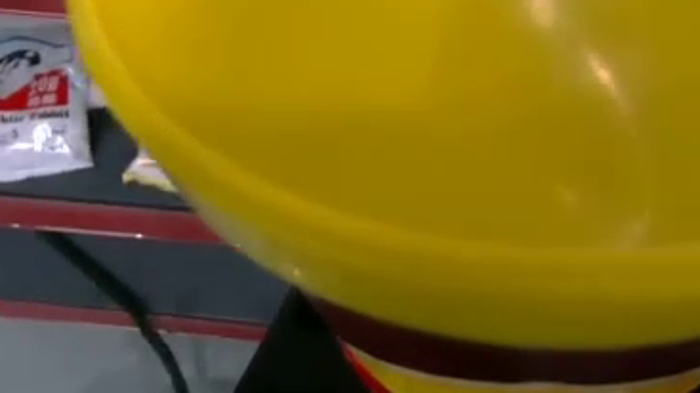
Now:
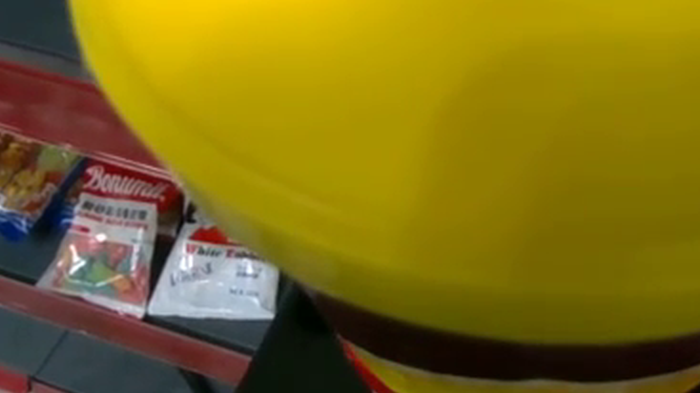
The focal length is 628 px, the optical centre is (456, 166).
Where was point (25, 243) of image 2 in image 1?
out of view
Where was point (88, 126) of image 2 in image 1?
out of view
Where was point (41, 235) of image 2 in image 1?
out of view
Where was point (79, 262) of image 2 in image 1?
out of view
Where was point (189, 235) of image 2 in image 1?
out of view
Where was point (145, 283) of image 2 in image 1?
out of view
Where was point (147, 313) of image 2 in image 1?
out of view
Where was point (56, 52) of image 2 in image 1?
out of view
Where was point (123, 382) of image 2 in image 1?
[1, 274]
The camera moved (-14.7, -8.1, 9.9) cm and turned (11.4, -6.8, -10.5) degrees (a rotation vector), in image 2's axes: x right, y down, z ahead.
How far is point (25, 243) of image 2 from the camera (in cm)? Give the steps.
In image 1: out of view, so can't triangulate
Depth by eye ≈ 69.1 cm
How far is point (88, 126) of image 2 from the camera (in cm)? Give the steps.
In image 1: out of view, so can't triangulate
Depth by eye ≈ 29.5 cm
